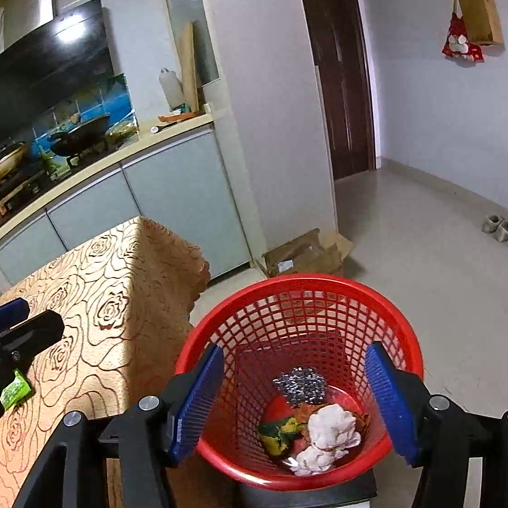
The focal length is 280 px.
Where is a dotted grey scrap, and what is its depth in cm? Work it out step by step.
Location: (301, 385)
Opposite edges: (276, 388), (327, 384)
Apparent span = √((327 − 276)² + (388 − 384)²) = 51 px
Physical span ≈ 6.5 cm
Depth = focal length × physical span / apparent span = 280 × 6.5 / 51 = 35.7 cm
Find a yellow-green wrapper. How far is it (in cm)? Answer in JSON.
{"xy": [281, 431], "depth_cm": 30.6}
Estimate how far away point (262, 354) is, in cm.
32.3
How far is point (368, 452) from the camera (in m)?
0.153
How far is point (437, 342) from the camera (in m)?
0.917
